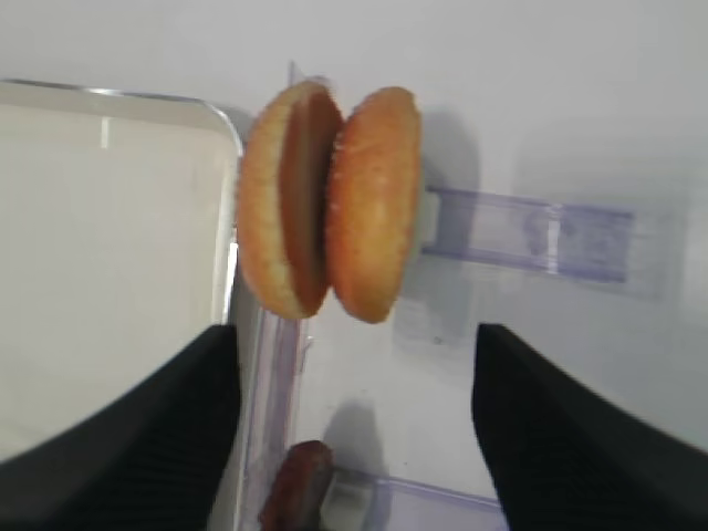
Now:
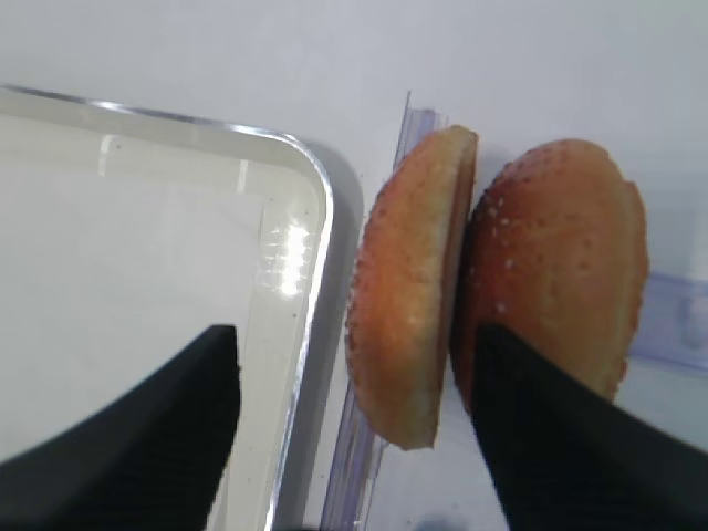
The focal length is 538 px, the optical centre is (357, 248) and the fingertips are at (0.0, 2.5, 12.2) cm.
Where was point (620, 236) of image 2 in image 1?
[401, 147]
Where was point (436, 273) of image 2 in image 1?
[274, 179]
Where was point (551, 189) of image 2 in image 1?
[364, 120]
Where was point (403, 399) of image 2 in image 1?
[264, 271]
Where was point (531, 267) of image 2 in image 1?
[348, 174]
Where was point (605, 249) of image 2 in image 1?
[391, 156]
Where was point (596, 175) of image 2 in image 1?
[392, 108]
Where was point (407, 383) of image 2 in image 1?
[265, 258]
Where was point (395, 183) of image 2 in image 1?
[255, 122]
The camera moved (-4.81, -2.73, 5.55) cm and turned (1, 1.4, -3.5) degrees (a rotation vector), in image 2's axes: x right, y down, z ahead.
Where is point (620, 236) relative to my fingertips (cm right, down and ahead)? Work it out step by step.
Match in image 1: (401, 147)
Lens distortion: small
Without the rotation = (401, 147) rotated by (-1, -1.4, 3.5) degrees = (393, 159)
Disparity in x = 393 - 620 = -227 px
Pixels from centre = 393 - 357 = 36 px
Depth = (focal length * move right - pixels from centre * move ahead) / disparity = (538 * (-4.81) - 36 * 5.55) / (-227) = (-2587.78 - 199.8) / (-227) = -2787.58 / (-227) = 12.3 cm
Right of the camera = (x - centre x) * depth / focal length = (620 - 357) * 12.3 / 538 = 6.0 cm
Down from the camera = (y - centre y) * depth / focal length = (236 - 248) * 12.3 / 538 = -0.3 cm
From the fingertips = (right, down, depth) - fingertips = (6.0, -0.3, 12.3) - (0.0, 2.5, 12.2) = (6.0, -2.8, 0.1) cm
Between the fingers? no
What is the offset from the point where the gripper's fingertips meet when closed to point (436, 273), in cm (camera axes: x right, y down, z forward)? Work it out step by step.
Match in image 1: (274, 179)
Lens distortion: small
Without the rotation = (274, 179) rotated by (-1, -1.4, 3.5) degrees = (265, 183)
Disparity in x = 265 - 436 = -171 px
Pixels from centre = 265 - 357 = -92 px
Depth = (focal length * move right - pixels from centre * move ahead) / disparity = (538 * (-4.81) - (-92) * 5.55) / (-171) = (-2587.78 - (-510.6)) / (-171) = -2077.18 / (-171) = 12.1 cm
Right of the camera = (x - centre x) * depth / focal length = (436 - 357) * 12.1 / 538 = 1.8 cm
Down from the camera = (y - centre y) * depth / focal length = (273 - 248) * 12.1 / 538 = 0.6 cm
From the fingertips = (right, down, depth) - fingertips = (1.8, 0.6, 12.1) - (0.0, 2.5, 12.2) = (1.8, -1.9, -0.1) cm
Between the fingers? no
